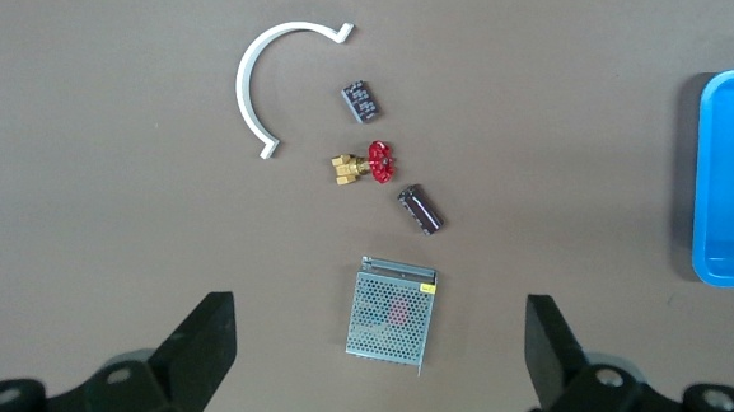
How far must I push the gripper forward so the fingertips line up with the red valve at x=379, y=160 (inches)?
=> Still 16.7 inches.
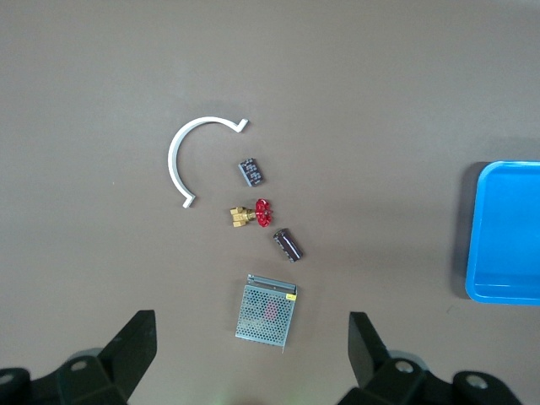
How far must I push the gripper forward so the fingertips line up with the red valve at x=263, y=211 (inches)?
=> Still 16.7 inches.
